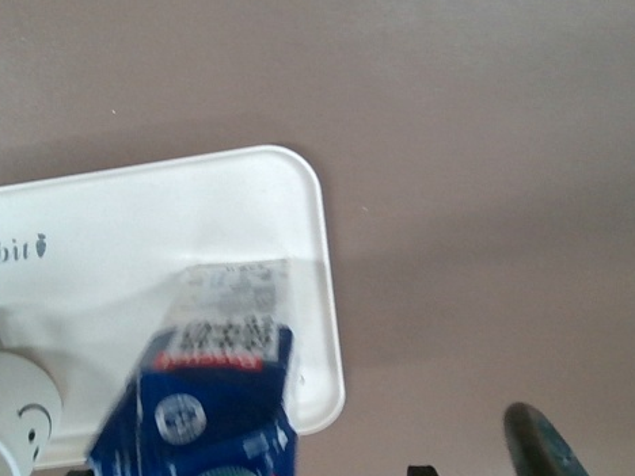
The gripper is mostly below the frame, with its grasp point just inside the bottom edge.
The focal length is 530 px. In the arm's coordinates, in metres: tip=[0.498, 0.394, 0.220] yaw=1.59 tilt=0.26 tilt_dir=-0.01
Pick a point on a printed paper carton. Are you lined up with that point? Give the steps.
Printed paper carton: pixel (210, 472)
Spot straight below the gripper: (254, 448)
Offset right in the picture ≈ -0.014 m
Offset up in the picture ≈ -0.002 m
Picture right, in the arm's axes = (cos(yaw), sin(yaw)) = (cos(1.59), sin(1.59)) = (-0.019, 1.000)
Picture up, in the arm's axes = (-sin(yaw), cos(yaw)) = (-1.000, -0.019)
Move = offset right * picture right + offset up * picture up = -0.014 * (-0.019, 1.000) + (-0.002) * (-1.000, -0.019) = (0.002, -0.014) m
Goal = tip + move = (0.498, 0.394) + (0.002, -0.014) = (0.500, 0.380) m
Length of the move = sqrt(0.002^2 + (-0.014)^2) = 0.014 m
Lined up (within 0.02 m)? 0.014 < 0.02, so yes
